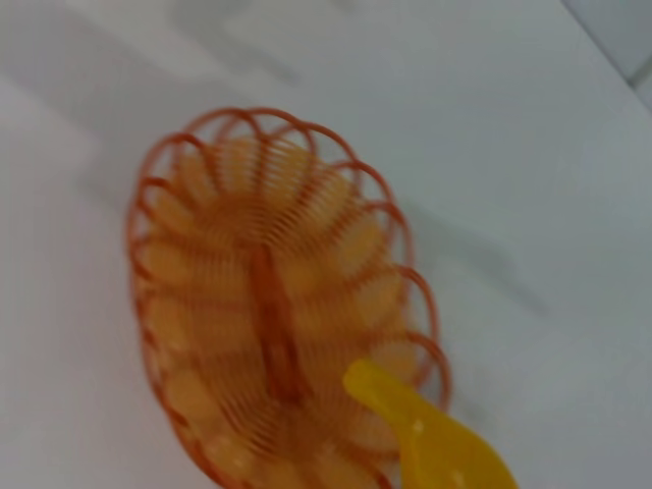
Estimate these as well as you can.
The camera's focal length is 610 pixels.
Which is farther away in this picture, point [288, 184] or point [134, 28]? -> point [134, 28]
Of point [181, 420] and point [124, 352], which one is farther from the camera? -> point [124, 352]
Can you tell if point [157, 18] is more than 30 centimetres away from the camera? -> yep
